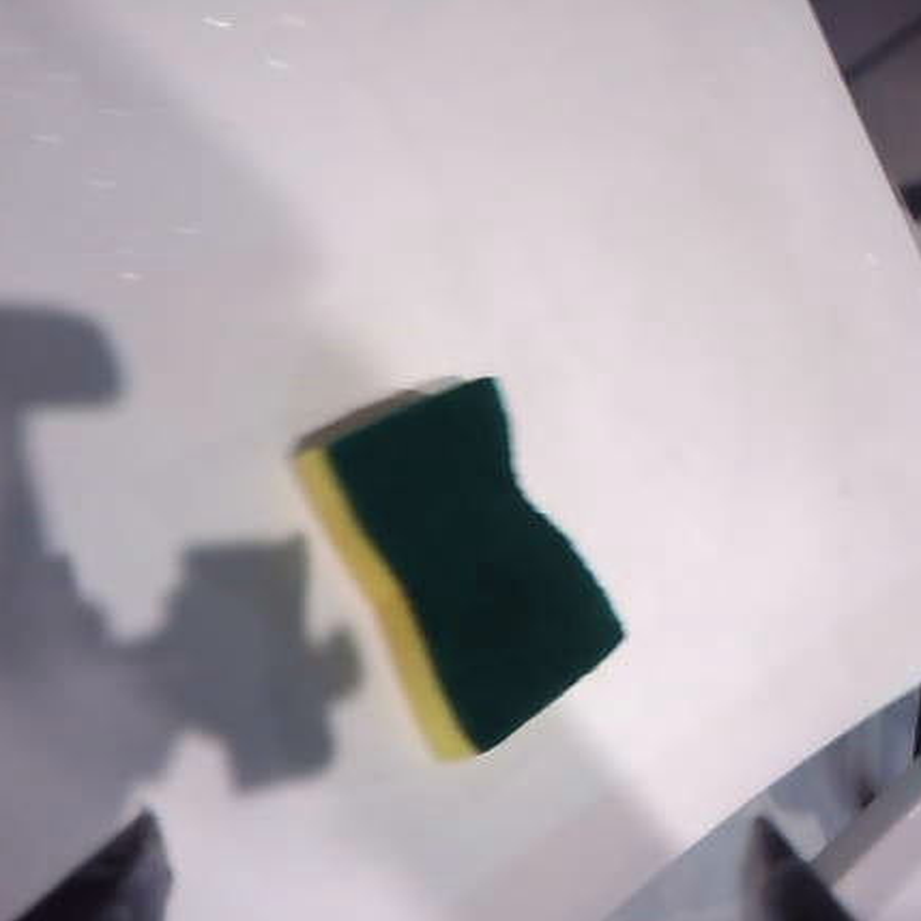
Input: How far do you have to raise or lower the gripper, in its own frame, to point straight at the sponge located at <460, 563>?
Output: 0.093 meters down
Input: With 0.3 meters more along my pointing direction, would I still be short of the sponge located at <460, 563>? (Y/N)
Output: N
